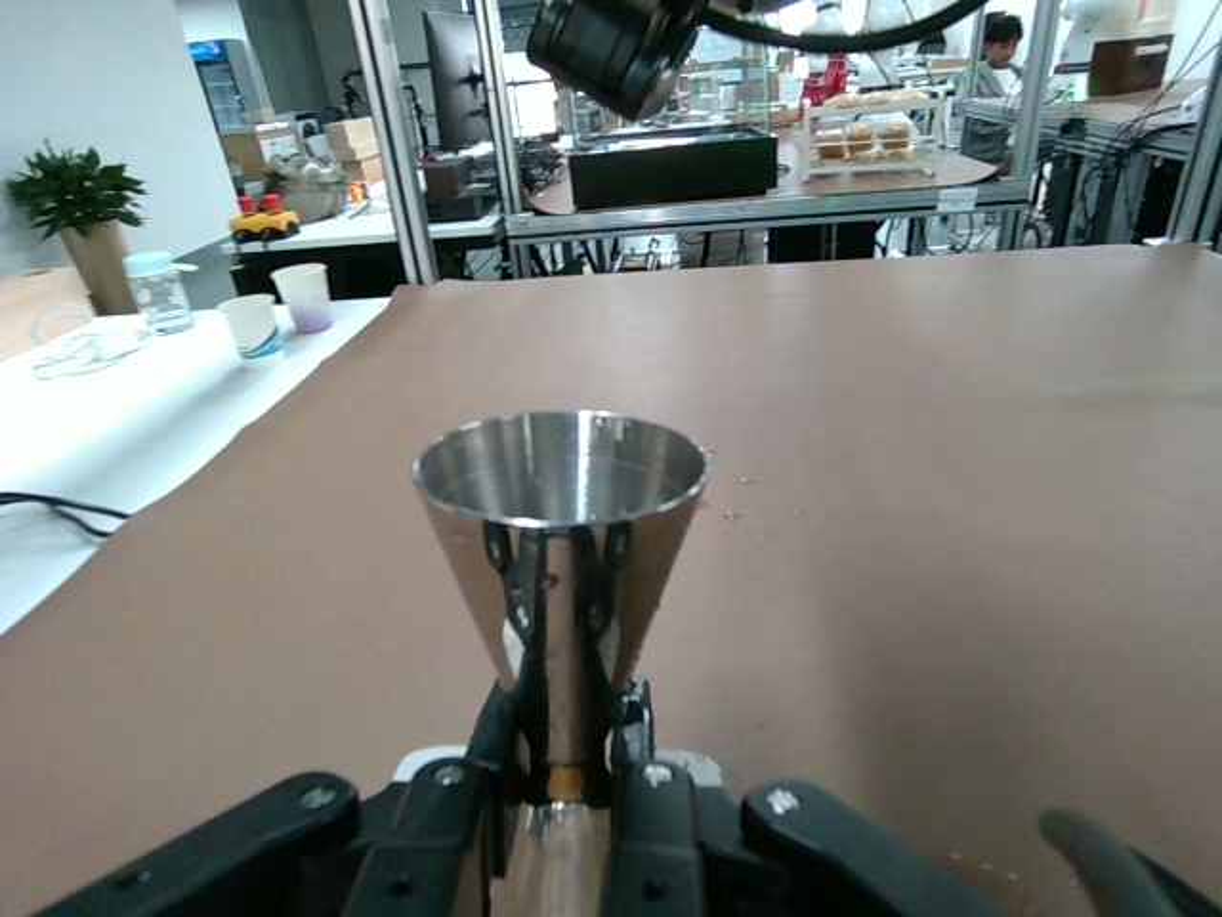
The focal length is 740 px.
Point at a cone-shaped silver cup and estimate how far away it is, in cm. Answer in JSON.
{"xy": [548, 600], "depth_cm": 11.1}
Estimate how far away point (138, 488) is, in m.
0.686
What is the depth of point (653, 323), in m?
0.959
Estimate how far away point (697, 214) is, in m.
1.688
